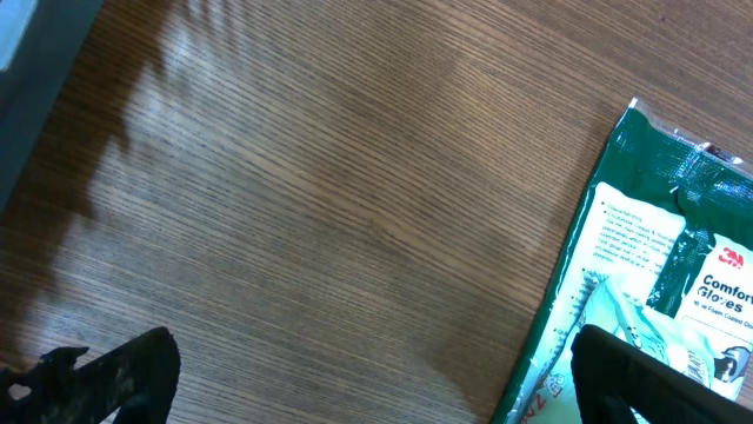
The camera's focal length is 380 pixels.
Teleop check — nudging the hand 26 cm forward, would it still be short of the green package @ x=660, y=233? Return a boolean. False
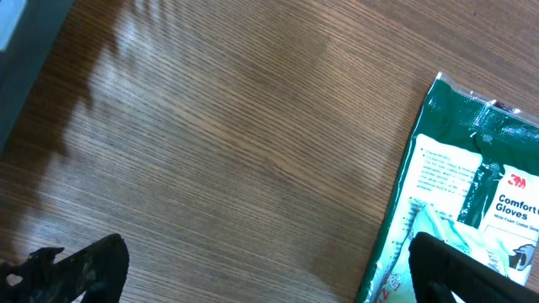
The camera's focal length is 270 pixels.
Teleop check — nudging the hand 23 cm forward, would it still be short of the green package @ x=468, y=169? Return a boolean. False
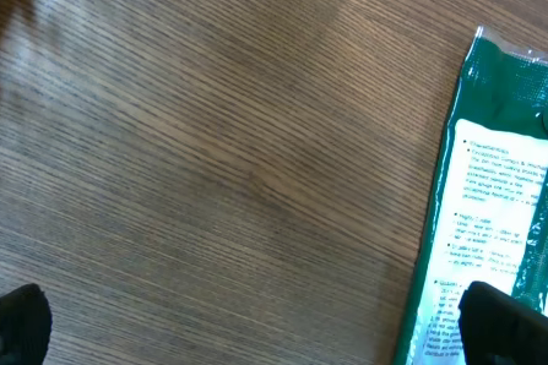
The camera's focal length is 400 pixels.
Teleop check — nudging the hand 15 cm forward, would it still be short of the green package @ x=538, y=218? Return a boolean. False
